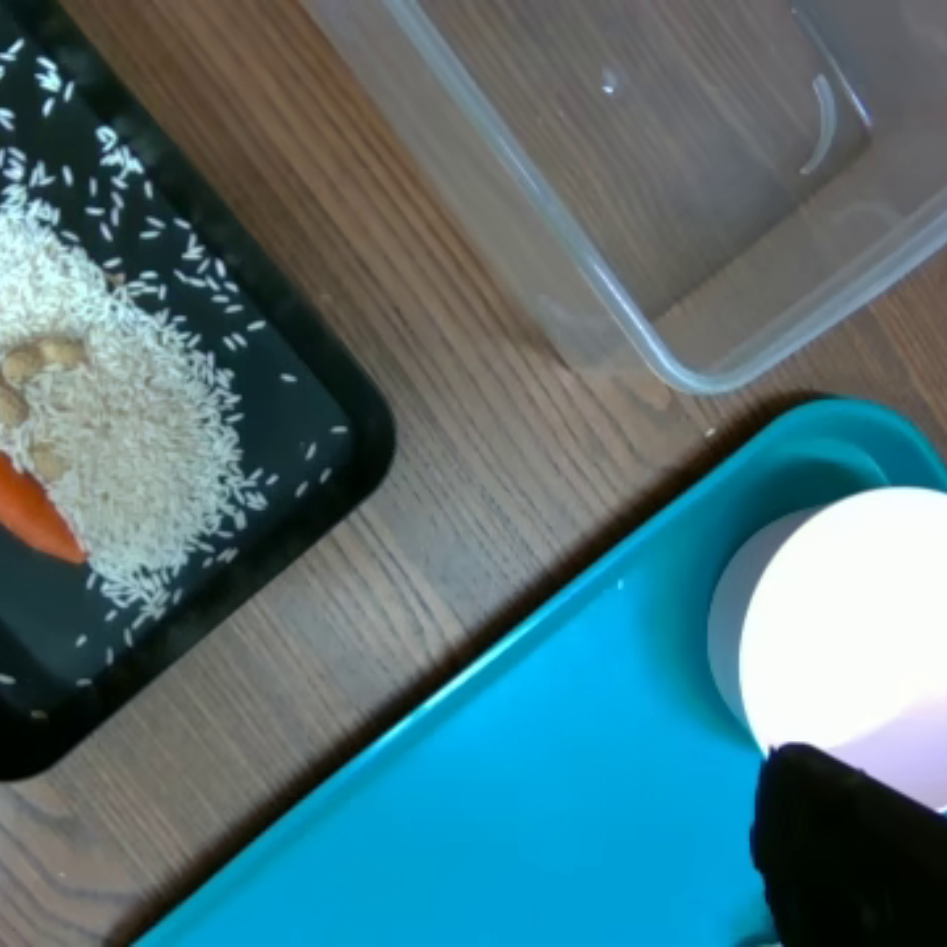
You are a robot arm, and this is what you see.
distance camera the cup seen at [879, 619]
[m]
0.332
Left or right: which way must the jaws travel to line up with the cup seen at [879, 619]?
right
